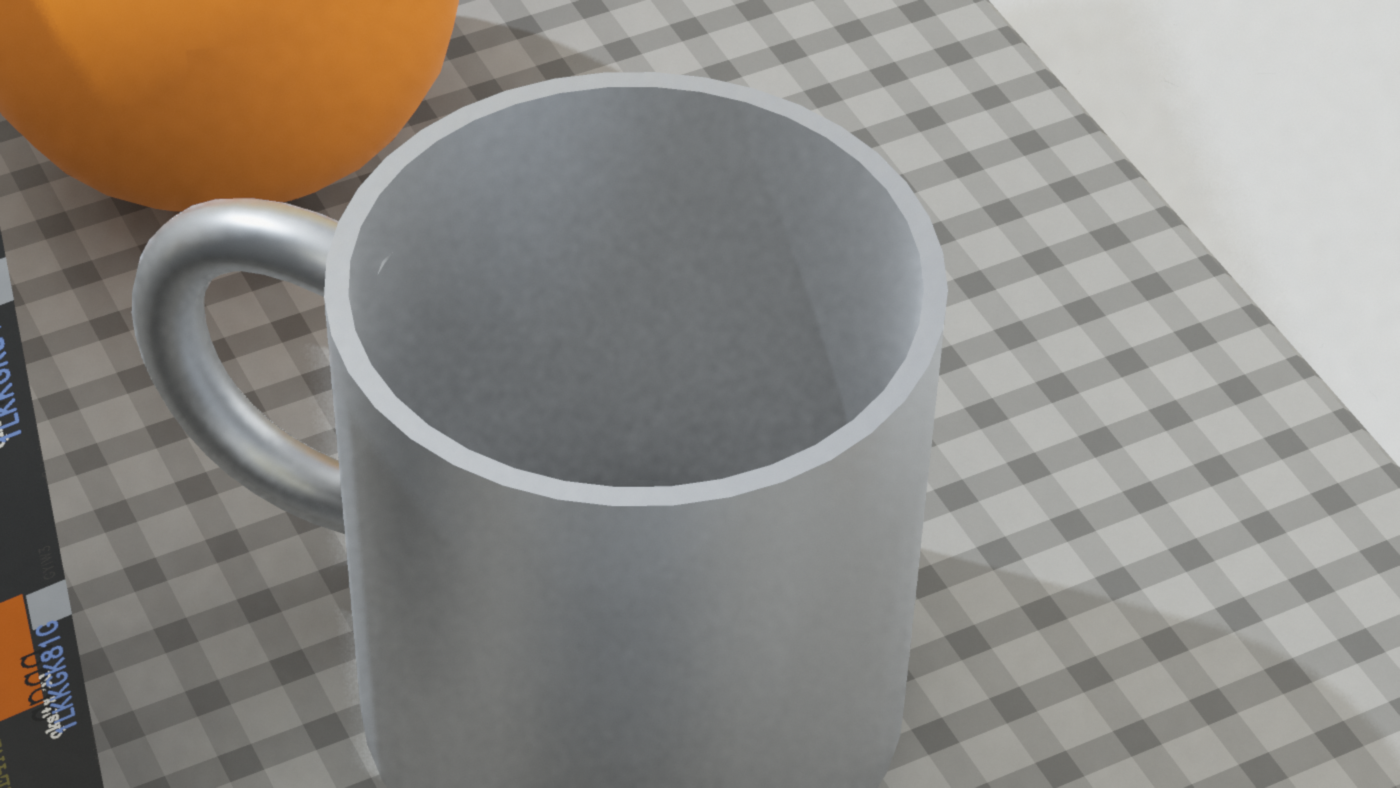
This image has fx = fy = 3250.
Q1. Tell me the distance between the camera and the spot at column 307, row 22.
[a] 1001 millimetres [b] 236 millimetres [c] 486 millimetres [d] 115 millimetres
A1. [c]

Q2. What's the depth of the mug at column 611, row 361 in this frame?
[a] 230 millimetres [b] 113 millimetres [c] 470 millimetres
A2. [c]

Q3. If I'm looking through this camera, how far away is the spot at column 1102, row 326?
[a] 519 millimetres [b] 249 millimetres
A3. [a]

